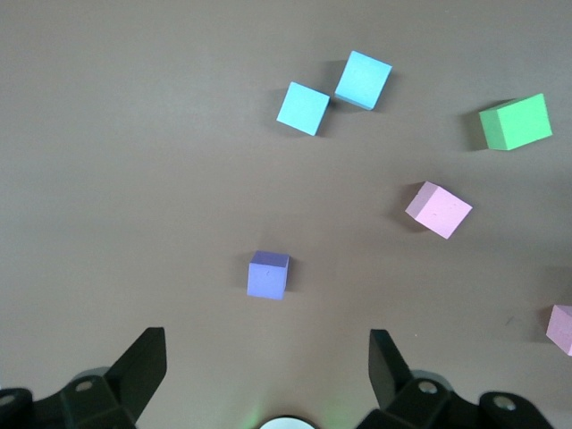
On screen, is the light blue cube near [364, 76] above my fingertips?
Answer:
yes
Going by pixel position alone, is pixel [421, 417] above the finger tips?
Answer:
no
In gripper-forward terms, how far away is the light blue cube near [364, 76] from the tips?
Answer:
344 mm
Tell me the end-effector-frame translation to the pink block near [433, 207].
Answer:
226 mm right, 47 mm up and 356 mm forward
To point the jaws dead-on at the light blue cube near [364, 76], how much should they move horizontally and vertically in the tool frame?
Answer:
116 mm right and 233 mm up
